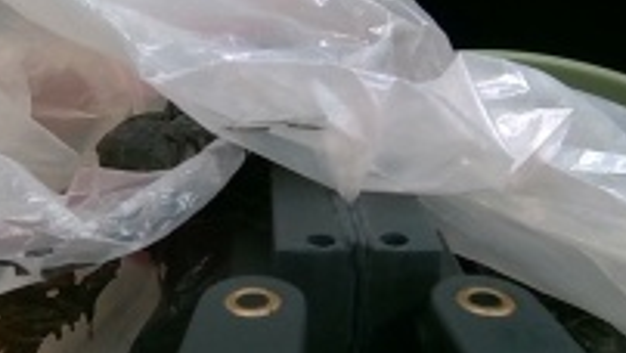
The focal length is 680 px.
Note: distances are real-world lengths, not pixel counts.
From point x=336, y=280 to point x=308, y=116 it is 3 centimeters.
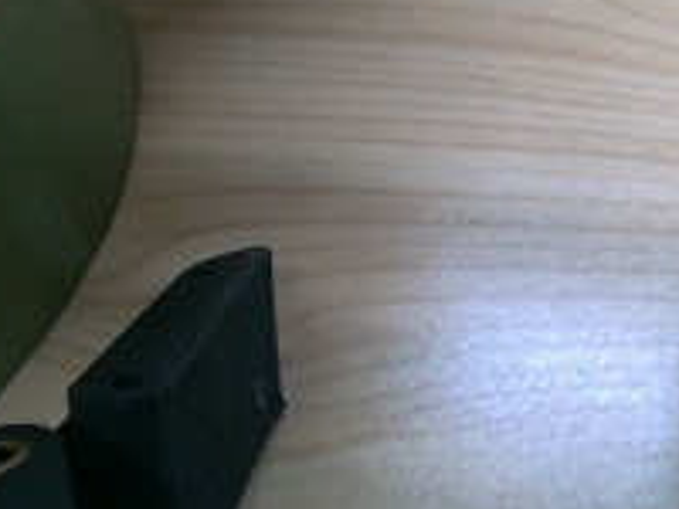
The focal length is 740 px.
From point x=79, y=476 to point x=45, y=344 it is 6 centimeters.
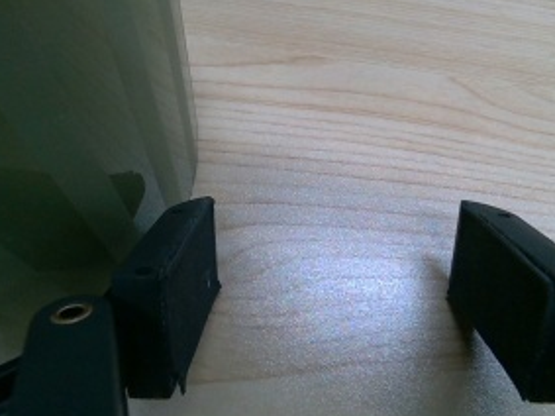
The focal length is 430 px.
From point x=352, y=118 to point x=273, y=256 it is 5 centimeters.
